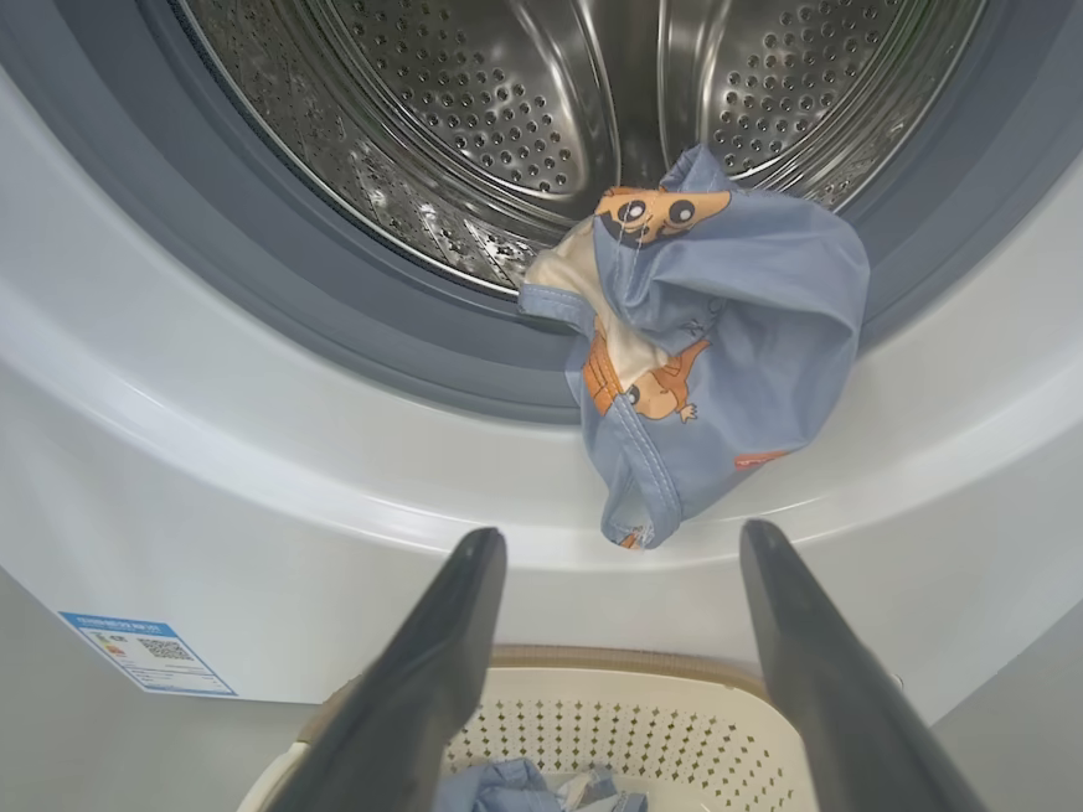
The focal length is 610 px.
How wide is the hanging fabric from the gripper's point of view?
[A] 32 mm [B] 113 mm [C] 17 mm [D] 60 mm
B
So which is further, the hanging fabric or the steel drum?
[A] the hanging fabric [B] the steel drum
B
